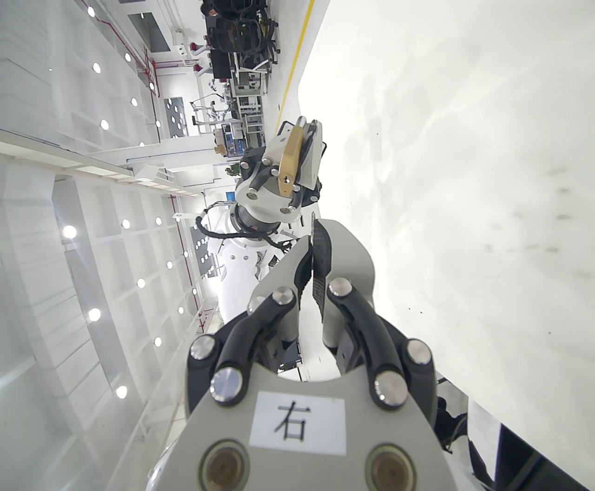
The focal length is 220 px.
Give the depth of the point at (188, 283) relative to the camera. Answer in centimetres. It's about 687.9 cm away.
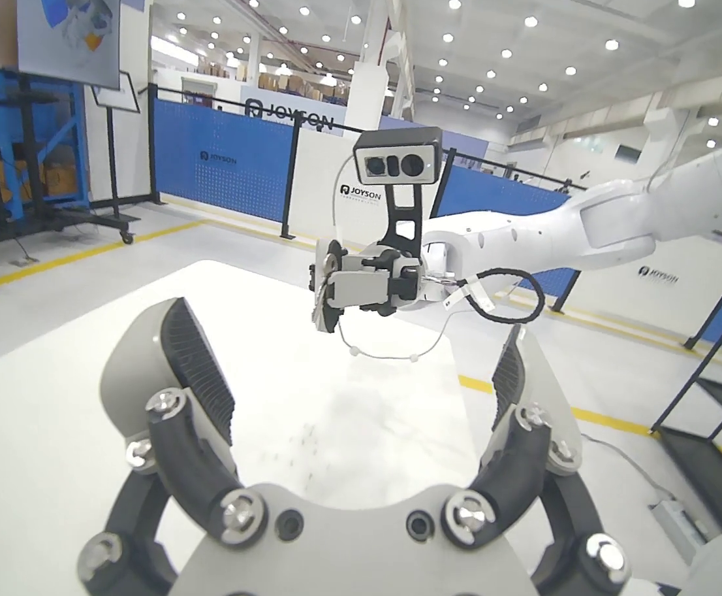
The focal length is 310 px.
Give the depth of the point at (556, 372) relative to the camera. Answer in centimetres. It's about 204.7 cm away.
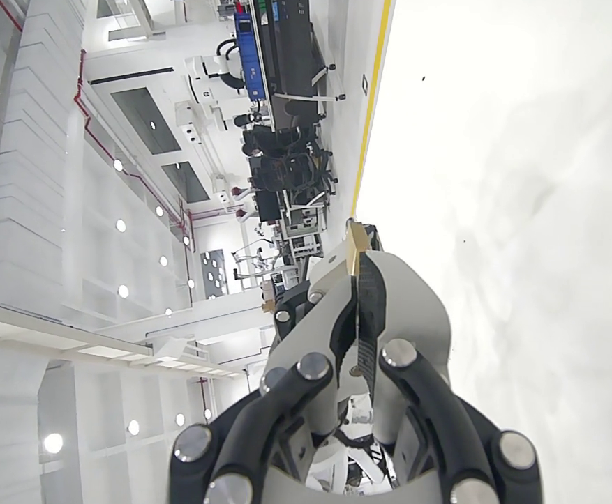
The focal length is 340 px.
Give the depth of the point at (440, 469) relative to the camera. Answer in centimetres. It's about 7.1 cm away.
